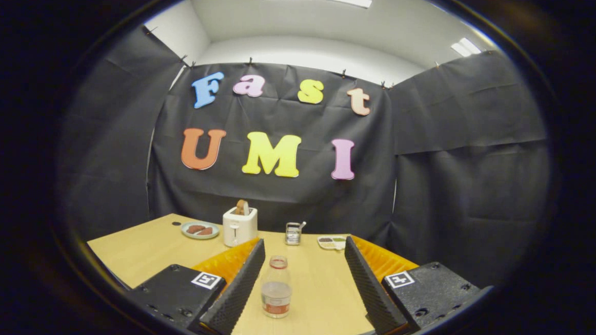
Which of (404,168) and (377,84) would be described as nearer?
(404,168)

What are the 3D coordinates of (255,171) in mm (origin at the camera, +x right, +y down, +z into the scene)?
(-262, 25, 1004)

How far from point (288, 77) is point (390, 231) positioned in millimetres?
1561

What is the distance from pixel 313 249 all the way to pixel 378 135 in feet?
3.231

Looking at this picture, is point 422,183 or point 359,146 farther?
point 359,146

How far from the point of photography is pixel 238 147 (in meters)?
1.035

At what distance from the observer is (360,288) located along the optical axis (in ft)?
0.259

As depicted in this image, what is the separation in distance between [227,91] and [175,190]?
0.923 meters

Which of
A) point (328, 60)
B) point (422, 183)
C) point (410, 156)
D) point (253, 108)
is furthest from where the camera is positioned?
point (328, 60)

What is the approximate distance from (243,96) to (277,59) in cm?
61.5

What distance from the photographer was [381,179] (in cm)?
104.9

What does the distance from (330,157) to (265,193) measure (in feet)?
1.549

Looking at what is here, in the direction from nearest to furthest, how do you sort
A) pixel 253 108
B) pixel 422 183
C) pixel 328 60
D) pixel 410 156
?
pixel 422 183, pixel 410 156, pixel 253 108, pixel 328 60

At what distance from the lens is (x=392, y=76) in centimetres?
132.9

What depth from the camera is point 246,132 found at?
1061 mm

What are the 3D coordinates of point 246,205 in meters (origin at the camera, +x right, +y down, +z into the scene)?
(-0.234, 0.194, 0.723)

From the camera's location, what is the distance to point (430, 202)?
2.475ft

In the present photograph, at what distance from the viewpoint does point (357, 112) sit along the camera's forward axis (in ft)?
3.772

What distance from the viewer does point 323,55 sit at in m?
1.334

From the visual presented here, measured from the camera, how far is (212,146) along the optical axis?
40.19 inches

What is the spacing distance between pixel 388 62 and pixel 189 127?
7.221ft

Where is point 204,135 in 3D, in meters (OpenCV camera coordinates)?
(-0.651, -0.259, 1.032)
